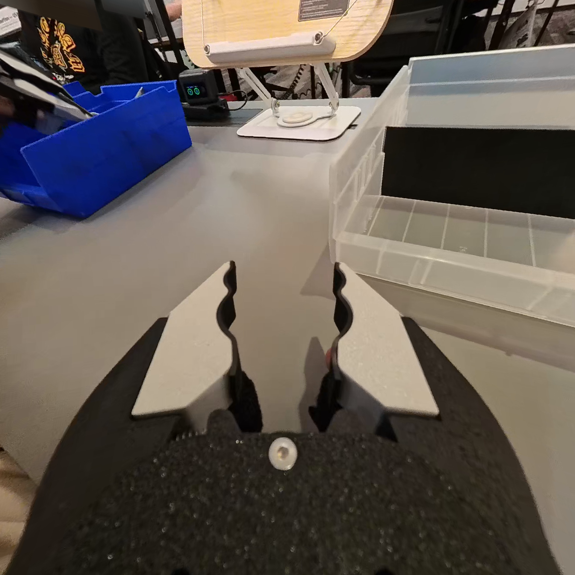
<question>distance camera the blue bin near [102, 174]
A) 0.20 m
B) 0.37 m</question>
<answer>B) 0.37 m</answer>
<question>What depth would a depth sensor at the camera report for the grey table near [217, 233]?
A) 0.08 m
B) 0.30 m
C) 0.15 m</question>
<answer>B) 0.30 m</answer>
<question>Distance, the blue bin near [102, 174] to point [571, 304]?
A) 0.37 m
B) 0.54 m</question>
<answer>B) 0.54 m</answer>
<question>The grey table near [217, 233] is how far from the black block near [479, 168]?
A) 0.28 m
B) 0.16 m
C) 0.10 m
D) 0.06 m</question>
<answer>A) 0.28 m</answer>
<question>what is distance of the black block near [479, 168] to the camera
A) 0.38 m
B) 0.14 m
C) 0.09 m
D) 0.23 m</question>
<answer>D) 0.23 m</answer>
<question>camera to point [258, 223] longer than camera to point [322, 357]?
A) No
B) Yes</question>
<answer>B) Yes</answer>
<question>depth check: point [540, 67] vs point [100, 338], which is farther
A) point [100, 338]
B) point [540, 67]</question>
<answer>B) point [540, 67]</answer>
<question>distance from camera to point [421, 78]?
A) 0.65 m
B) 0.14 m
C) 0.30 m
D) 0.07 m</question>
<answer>C) 0.30 m</answer>
